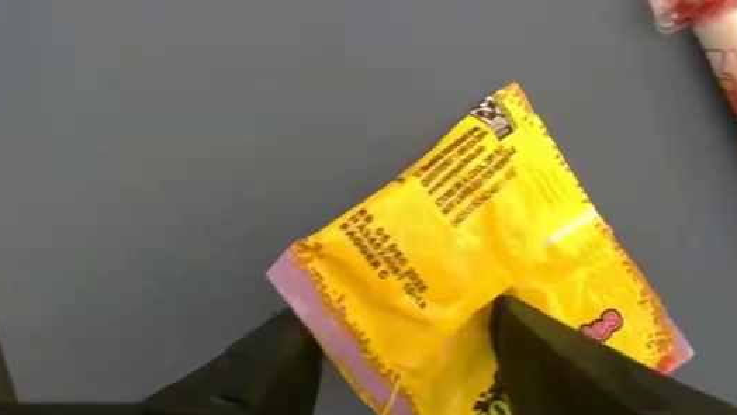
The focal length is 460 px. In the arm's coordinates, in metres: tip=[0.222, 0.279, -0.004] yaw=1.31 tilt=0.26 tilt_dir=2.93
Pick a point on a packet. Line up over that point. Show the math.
Packet: at (484, 228)
Going straight down, the gripper lands at: (415, 310)
Error right in the picture ≈ 0.015 m
Error up in the picture ≈ 0.020 m
Picture right, in the arm's axes = (cos(yaw), sin(yaw)) = (cos(1.31), sin(1.31)) = (0.258, 0.966)
Picture up, in the arm's axes = (-sin(yaw), cos(yaw)) = (-0.966, 0.258)
Move = error right · picture right + error up · picture up = 0.015 · (0.258, 0.966) + 0.020 · (-0.966, 0.258) = (-0.015, 0.020) m
Goal = tip + move = (0.222, 0.279) + (-0.015, 0.020) = (0.207, 0.299) m
Distance to move = √((-0.015)² + 0.020²) = 0.025 m
Lined up before moving (within 0.02 m)? 0.025 ≥ 0.02, so no
